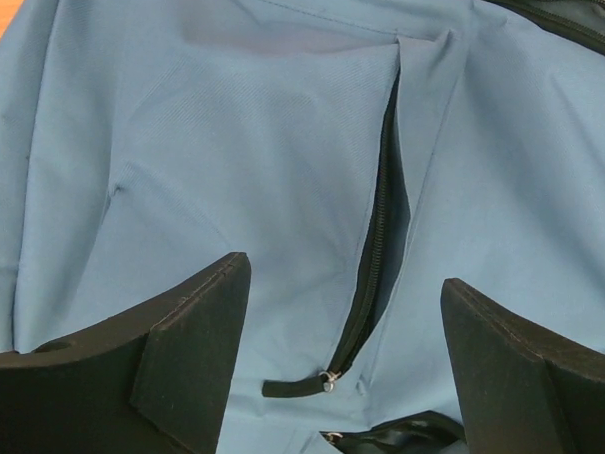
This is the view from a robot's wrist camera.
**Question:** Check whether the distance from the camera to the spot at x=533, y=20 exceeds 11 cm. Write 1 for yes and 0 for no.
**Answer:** 1

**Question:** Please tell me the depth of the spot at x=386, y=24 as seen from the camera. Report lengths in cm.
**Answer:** It's about 24 cm away.

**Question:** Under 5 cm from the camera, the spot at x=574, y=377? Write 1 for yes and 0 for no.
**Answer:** 0

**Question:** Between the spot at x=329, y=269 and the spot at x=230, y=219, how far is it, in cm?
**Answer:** I'd say 6 cm.

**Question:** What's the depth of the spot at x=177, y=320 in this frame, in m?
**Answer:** It's 0.10 m away.

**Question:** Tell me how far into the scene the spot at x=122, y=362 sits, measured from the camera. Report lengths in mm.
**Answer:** Its depth is about 78 mm.

